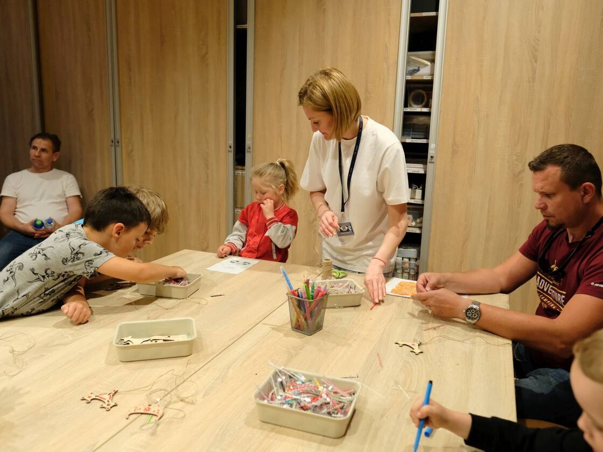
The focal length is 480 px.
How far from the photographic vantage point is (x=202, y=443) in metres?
0.97

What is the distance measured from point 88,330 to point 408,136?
8.27 ft

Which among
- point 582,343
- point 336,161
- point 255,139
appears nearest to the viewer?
point 582,343

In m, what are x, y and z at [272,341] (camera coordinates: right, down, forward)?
(-0.09, 0.35, 1.44)

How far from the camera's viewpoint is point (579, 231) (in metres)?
1.67

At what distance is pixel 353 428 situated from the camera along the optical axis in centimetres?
103

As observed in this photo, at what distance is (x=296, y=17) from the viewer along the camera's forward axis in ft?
11.1

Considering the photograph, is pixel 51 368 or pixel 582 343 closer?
pixel 582 343

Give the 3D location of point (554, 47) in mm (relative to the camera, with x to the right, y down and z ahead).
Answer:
(1526, -1078, 2882)

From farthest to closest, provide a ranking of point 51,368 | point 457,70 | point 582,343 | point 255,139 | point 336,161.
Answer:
point 255,139 > point 457,70 > point 336,161 > point 51,368 > point 582,343

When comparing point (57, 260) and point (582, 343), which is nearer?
point (582, 343)

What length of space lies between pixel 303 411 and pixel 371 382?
0.92ft

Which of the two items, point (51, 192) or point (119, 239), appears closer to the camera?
point (119, 239)

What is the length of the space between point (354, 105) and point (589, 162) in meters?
0.87

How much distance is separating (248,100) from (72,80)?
1.65m

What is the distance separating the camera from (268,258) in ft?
8.61

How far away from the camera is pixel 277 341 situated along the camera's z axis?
56.9 inches

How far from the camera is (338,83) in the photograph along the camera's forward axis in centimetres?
190

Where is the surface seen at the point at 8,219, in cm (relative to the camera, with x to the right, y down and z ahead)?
(-222, -5, 365)

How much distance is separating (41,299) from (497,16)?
9.52ft

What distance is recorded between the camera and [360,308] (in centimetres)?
175

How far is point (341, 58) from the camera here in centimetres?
331

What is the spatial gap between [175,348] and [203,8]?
306cm
